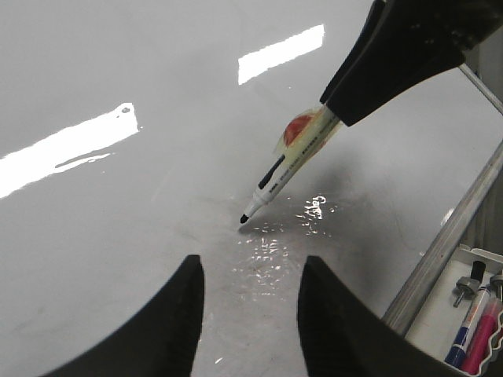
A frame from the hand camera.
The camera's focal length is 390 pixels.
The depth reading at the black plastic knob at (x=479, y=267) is fifty-three centimetres.
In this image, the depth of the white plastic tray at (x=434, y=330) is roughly forty-eight centimetres.
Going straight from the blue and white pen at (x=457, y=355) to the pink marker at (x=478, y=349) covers three centimetres.
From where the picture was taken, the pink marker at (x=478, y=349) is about forty-four centimetres away.
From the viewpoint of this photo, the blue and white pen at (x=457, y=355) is forty-four centimetres away.
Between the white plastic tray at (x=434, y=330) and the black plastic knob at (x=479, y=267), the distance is twelve centimetres.
